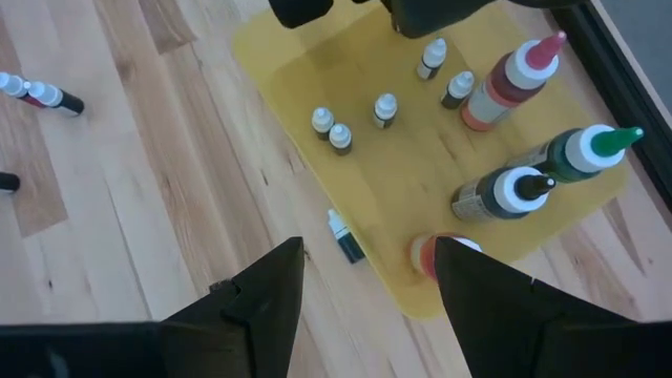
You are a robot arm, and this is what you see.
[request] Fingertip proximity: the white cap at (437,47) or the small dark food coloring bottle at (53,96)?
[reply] the white cap
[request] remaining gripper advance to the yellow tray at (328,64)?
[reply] roughly 24.6 cm
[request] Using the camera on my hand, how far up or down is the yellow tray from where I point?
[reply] up: 5.5 cm
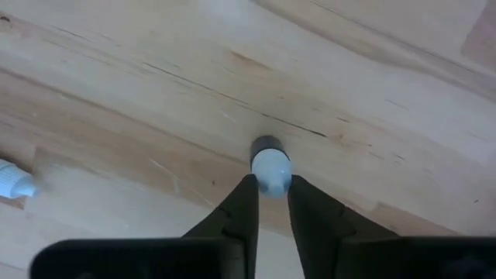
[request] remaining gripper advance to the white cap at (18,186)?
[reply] roughly 1.8 cm
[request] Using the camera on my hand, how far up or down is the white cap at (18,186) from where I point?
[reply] down: 1.2 cm
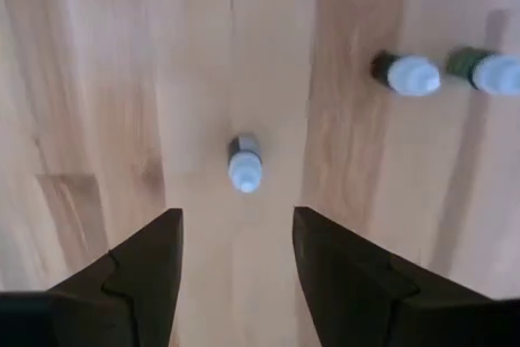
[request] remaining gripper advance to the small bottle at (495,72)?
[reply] roughly 7.6 cm
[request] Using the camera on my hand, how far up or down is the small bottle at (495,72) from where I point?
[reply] up: 3.7 cm
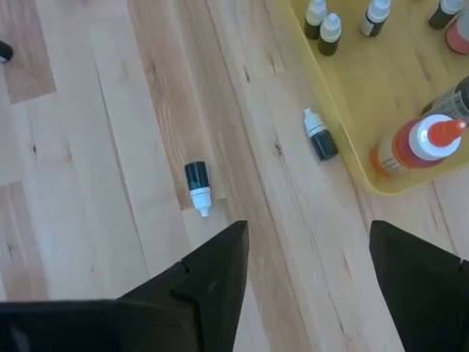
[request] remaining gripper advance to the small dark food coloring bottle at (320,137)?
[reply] roughly 17.6 cm
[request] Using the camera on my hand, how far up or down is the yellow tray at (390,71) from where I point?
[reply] up: 4.5 cm
